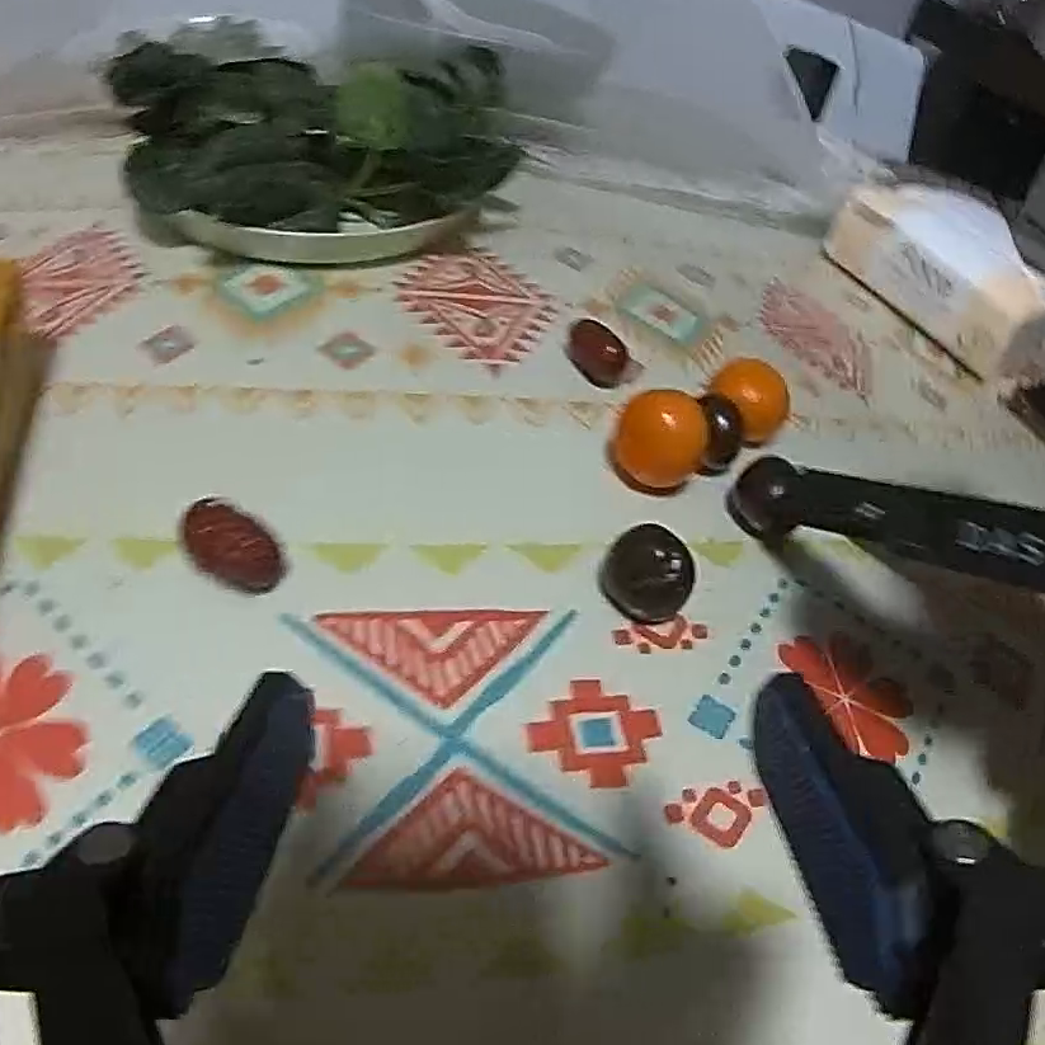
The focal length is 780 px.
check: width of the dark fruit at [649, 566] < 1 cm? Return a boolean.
False

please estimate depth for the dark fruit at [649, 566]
22.1 cm

